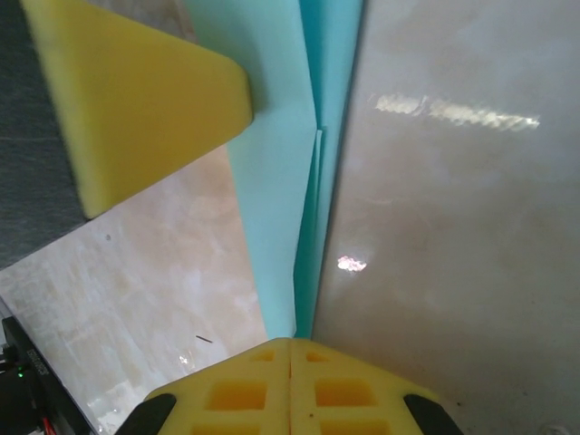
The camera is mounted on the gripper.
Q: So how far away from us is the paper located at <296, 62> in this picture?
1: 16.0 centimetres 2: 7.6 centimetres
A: 2
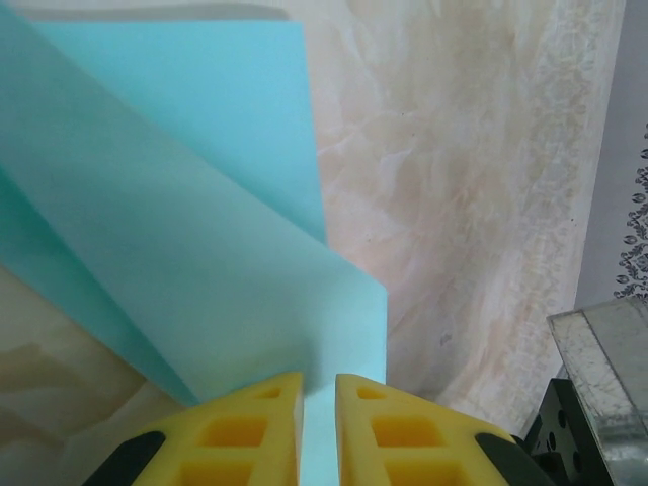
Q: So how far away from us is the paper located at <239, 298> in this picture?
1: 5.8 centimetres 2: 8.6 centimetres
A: 2
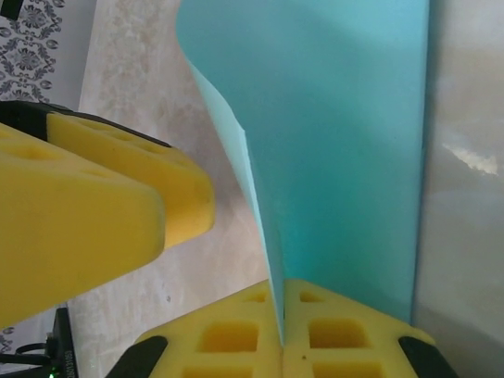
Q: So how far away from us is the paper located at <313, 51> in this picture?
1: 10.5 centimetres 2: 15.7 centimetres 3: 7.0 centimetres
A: 1
